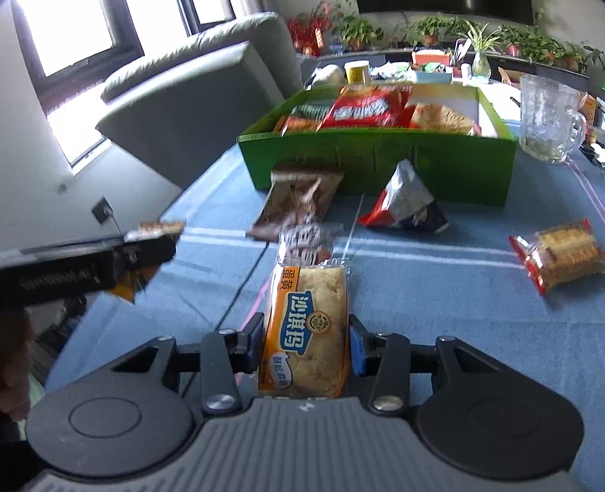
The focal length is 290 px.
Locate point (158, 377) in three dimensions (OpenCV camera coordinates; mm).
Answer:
(-38, 34, 62)

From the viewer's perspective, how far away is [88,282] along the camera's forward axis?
0.092m

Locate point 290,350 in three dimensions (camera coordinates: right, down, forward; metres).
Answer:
(-0.005, 0.044, 0.114)

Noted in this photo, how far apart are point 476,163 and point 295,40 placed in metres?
2.378

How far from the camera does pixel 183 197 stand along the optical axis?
0.366 meters

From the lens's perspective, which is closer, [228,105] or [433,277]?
[433,277]

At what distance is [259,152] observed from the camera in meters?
0.285

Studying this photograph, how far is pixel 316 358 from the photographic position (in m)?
0.112

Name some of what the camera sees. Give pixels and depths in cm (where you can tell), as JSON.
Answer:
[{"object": "brown packet", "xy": [298, 203], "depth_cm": 25.5}, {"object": "glass mug", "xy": [548, 119]}, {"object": "clear packet", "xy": [306, 242]}, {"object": "green box", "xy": [379, 161], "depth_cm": 24.2}, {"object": "red-and-silver packet", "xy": [406, 207], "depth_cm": 21.0}, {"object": "cracker packet", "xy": [559, 255]}]

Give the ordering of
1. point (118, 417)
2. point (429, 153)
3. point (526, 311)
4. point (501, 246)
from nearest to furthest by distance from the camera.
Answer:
point (118, 417) → point (526, 311) → point (501, 246) → point (429, 153)

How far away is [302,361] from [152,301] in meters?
0.181

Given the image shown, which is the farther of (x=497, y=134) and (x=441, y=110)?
(x=441, y=110)

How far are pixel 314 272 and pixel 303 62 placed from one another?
83.9cm

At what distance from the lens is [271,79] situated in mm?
556

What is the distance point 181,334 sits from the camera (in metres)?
0.196

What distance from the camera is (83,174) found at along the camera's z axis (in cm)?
84.2

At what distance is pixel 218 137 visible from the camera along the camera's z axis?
2.228ft

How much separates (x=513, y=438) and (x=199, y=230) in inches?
12.12
